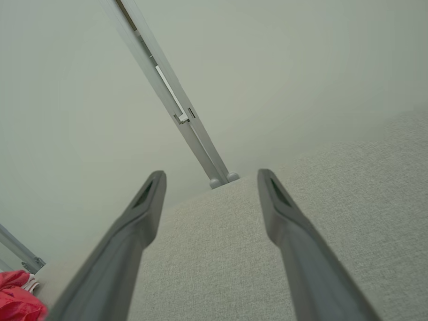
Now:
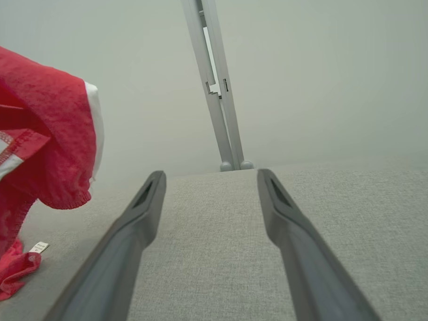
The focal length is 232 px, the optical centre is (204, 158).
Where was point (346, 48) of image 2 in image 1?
[284, 54]
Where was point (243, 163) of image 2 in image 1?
[228, 175]
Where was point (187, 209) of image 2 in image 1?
[178, 236]
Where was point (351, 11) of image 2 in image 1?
[277, 23]
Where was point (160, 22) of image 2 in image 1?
[118, 75]
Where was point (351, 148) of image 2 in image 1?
[318, 135]
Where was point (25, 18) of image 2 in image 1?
out of view
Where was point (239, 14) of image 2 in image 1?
[184, 51]
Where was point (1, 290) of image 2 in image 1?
out of view
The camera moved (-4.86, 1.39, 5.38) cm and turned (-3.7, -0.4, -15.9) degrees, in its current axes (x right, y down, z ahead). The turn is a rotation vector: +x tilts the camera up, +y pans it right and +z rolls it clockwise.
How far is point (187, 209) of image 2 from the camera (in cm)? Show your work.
Same point in image 1: (178, 236)
Lens distortion: small
With the camera's turn undone = (178, 236) rotated by (3.7, 0.4, 15.9) degrees = (162, 210)
Shift in x = 162 − 187 = -25 px
Pixels from centre = 162 − 204 = -42 px
Depth = (focal length × move right − pixels from centre × move ahead) / shift = (232 × (-4.86) − (-42) × 5.38) / (-25) = (-1127.52 − (-225.96)) / (-25) = -901.56 / (-25) = 36.1 cm
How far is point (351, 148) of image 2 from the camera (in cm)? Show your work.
Same point in image 1: (318, 135)
Lens distortion: small
With the camera's turn undone = (318, 135) rotated by (3.7, 0.4, 15.9) degrees = (324, 153)
Shift in x = 324 − 351 = -27 px
Pixels from centre = 324 − 204 = 120 px
Depth = (focal length × move right − pixels from centre × move ahead) / shift = (232 × (-4.86) − 120 × 5.38) / (-27) = (-1127.52 − 645.6) / (-27) = -1773.12 / (-27) = 65.7 cm
